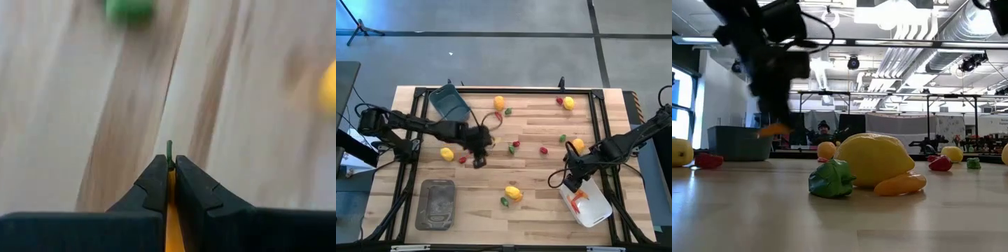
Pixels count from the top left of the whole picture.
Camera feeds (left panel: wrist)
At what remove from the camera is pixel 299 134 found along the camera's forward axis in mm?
208

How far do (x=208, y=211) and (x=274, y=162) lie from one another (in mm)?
160

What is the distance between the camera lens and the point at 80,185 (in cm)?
15.2

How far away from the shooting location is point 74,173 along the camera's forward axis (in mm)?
152

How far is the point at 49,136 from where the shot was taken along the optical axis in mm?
150

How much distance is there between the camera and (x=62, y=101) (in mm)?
155

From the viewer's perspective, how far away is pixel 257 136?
0.196 metres

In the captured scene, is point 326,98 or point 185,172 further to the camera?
point 326,98

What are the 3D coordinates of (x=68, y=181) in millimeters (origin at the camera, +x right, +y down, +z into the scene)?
(-68, 38, 150)

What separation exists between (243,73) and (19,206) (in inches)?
7.81

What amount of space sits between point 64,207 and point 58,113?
65 millimetres

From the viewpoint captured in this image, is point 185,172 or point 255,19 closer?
point 185,172

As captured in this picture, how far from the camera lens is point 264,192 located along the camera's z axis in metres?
0.191

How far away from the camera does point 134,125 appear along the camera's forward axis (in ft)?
0.550

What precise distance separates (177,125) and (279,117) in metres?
0.094

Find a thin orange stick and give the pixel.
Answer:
(169,209)

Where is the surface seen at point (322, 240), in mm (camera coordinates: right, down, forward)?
(25, 18, 38)

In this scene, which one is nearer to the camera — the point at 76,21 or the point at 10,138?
the point at 10,138
